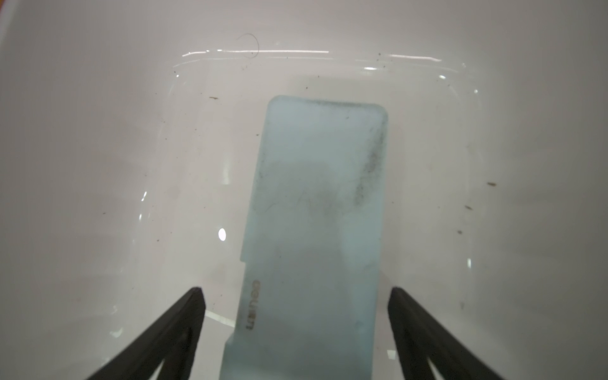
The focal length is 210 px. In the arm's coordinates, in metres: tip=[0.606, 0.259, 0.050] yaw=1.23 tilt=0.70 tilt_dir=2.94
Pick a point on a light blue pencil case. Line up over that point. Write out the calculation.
Light blue pencil case: at (316, 213)
Spot straight below the gripper: (299, 304)
Offset right in the picture ~ 0.009 m
Offset up in the picture ~ 0.037 m
Picture right, in the arm's axes = (cos(yaw), sin(yaw)) = (cos(1.23), sin(1.23)) = (0.334, 0.942)
Picture up, in the arm's axes = (-sin(yaw), cos(yaw)) = (-0.942, 0.334)
Move = offset right * picture right + offset up * picture up = 0.009 * (0.334, 0.942) + 0.037 * (-0.942, 0.334) = (-0.032, 0.021) m
New position = tip + move = (0.606, 0.259) + (-0.032, 0.021) = (0.574, 0.280) m
Length of the move = sqrt((-0.032)**2 + 0.021**2) = 0.038 m
Lined up before moving (within 0.02 m)? 0.038 >= 0.02, so no
